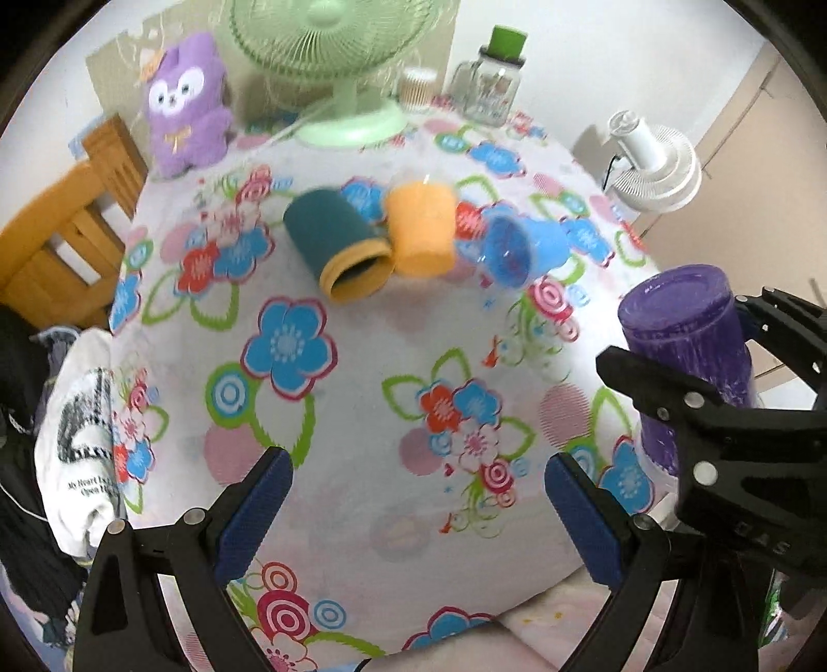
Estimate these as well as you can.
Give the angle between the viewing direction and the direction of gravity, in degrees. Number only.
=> 24
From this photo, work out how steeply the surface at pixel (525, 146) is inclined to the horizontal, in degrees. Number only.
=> 0
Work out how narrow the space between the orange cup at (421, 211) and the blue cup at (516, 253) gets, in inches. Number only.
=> 1.6
